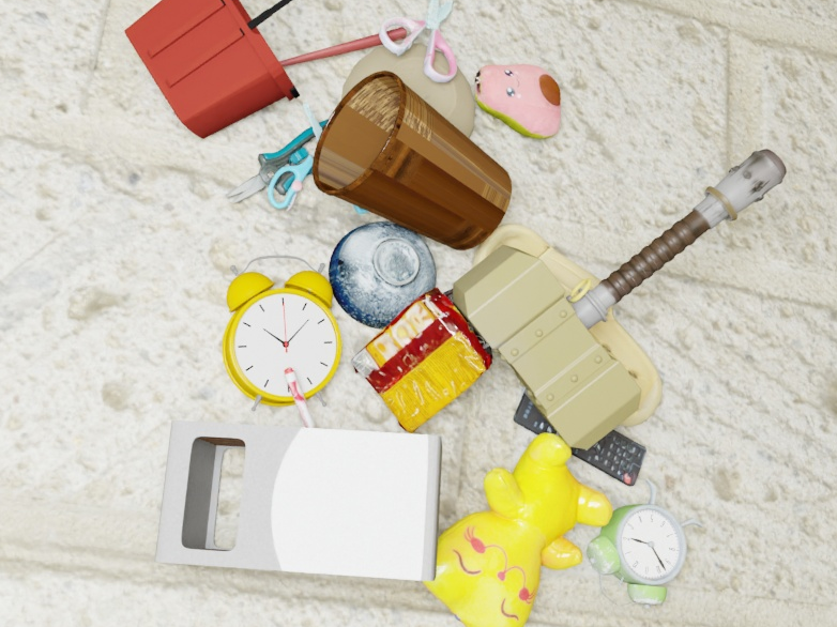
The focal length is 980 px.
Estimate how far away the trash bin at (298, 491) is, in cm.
85.5
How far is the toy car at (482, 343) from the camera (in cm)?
100.6
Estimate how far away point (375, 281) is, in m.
0.970
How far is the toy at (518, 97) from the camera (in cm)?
110.1
